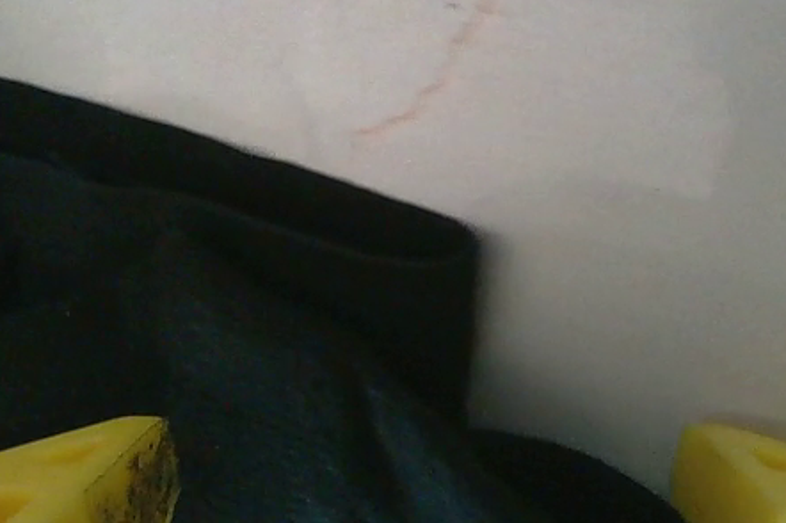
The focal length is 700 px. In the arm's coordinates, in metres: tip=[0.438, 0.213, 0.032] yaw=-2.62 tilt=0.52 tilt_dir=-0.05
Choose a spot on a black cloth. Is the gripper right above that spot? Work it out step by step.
Black cloth: pixel (68, 264)
Going straight down, the gripper lands at: (424, 452)
Offset right in the image ~ -0.072 m
Offset up in the image ~ 0.015 m
Image right, in the arm's axes = (cos(yaw), sin(yaw)) = (cos(-2.62), sin(-2.62)) = (-0.867, -0.498)
Image up, in the arm's axes = (-sin(yaw), cos(yaw)) = (0.498, -0.867)
Move = offset right * image right + offset up * image up = -0.072 * (-0.867, -0.498) + 0.015 * (0.498, -0.867) = (0.070, 0.023) m
Target = tip + move = (0.438, 0.213) + (0.070, 0.023) = (0.508, 0.236) m
Distance to move = sqrt(0.070**2 + 0.023**2) = 0.074 m
Lined up (within 0.02 m)? 0.074 >= 0.02, so no
